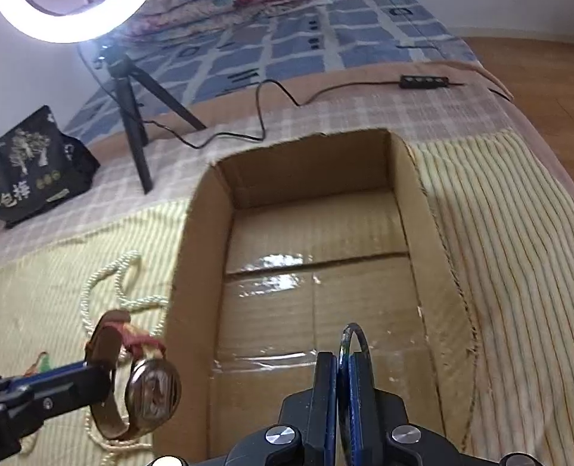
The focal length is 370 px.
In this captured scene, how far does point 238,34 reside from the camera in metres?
0.92

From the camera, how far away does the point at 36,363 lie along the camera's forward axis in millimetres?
313

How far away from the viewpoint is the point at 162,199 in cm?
42.1

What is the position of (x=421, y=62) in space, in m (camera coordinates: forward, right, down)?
(0.548, 0.217, -0.297)

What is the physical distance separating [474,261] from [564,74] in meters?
1.38

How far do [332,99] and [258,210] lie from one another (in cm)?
22.9

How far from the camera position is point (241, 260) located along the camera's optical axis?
31.6 centimetres

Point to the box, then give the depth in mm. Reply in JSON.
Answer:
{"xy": [191, 253], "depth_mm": 271}

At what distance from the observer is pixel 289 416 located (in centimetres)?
8.4

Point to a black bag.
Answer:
[31, 169]

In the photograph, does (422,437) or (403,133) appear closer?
(422,437)

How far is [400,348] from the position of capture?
22.8 centimetres

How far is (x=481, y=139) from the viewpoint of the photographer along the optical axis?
34.6 centimetres

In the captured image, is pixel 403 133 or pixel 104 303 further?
pixel 403 133

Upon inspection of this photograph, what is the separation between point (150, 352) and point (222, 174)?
21.1 cm

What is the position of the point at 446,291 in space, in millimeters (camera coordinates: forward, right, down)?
(197, 93, 33)

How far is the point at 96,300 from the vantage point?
1.134ft

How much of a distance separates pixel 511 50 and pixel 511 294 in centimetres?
150.9

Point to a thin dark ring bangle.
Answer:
(358,332)

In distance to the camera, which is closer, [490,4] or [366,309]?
[366,309]
